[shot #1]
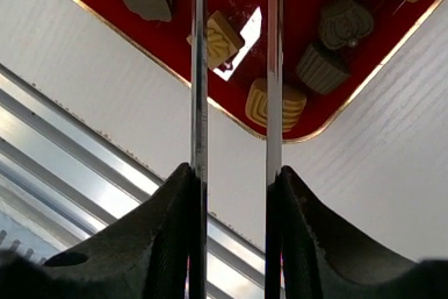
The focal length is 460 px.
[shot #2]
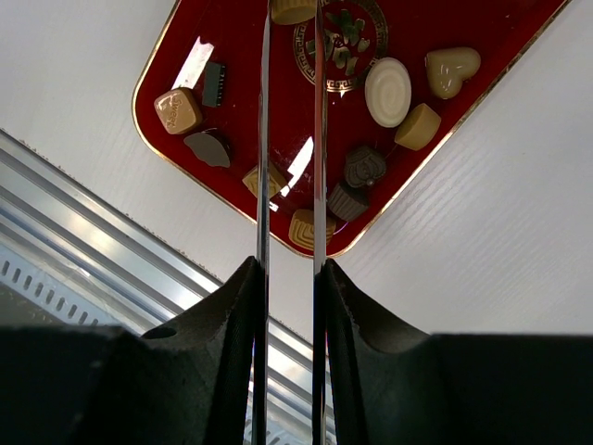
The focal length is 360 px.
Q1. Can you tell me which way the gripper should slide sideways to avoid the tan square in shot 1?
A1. left

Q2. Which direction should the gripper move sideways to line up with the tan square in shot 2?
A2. left

